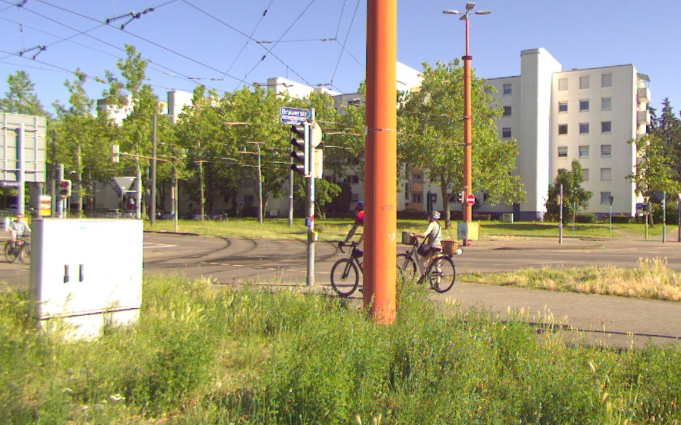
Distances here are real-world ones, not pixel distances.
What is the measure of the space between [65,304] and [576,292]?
8.56 metres

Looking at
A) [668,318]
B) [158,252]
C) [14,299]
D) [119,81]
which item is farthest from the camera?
[119,81]

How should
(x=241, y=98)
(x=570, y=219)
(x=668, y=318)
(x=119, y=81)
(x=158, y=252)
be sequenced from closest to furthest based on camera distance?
(x=668, y=318) < (x=158, y=252) < (x=119, y=81) < (x=570, y=219) < (x=241, y=98)

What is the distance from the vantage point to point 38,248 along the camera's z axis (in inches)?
271

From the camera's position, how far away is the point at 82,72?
5359 cm

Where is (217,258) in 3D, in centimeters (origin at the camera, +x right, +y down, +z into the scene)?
(-417, 154, 2080)

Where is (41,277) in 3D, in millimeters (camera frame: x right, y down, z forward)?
(-3278, 693, 6905)

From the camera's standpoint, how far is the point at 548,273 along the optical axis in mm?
12935

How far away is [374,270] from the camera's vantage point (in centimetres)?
758

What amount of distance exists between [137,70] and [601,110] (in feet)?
169

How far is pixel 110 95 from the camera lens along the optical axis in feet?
151

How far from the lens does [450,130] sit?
53.3 m

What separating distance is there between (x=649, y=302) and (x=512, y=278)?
3.60 m

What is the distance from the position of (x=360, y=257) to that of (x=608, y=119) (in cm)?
6828

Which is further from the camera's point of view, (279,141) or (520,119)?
(520,119)

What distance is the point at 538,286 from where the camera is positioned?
1153 cm

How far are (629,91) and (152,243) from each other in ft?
192

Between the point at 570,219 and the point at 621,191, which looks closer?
the point at 570,219

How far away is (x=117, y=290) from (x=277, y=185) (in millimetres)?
69441

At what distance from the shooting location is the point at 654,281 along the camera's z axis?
1098 cm

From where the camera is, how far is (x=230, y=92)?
63.9 metres

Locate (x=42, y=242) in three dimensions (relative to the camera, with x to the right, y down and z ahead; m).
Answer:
(-3.28, 0.31, 6.93)

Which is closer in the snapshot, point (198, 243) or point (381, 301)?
point (381, 301)
